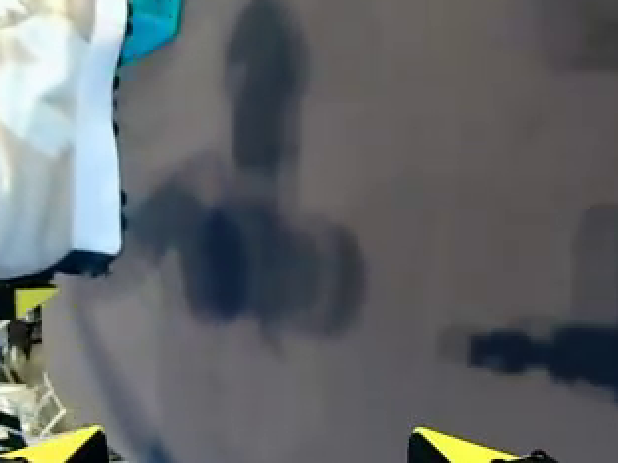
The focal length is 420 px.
Which is nearer to us in this shot, point column 60, row 354 or the shoe at column 50, row 94? Tell me briefly.
It's the shoe at column 50, row 94.

Which is closest to the camera between point column 320, row 197 and point column 555, row 183? Tell me briefly.
Looks like point column 555, row 183.

Looking at this photo, is point column 567, row 205 or point column 138, row 233 farther from where the picture was taken? Tell me briefly.
Point column 138, row 233 is the farther one.

depth of point column 144, row 78
(in centimeters) Tell me briefly.
Its depth is about 53.7 centimeters.

How far is it from point column 60, row 354 over to the shoe at column 50, row 94 in centimeters? Tell me briefly.
That's roughly 76.6 centimeters.

Camera distance of point column 503, row 199 in centimeters? Tell me briefly.
That's 25.0 centimeters.

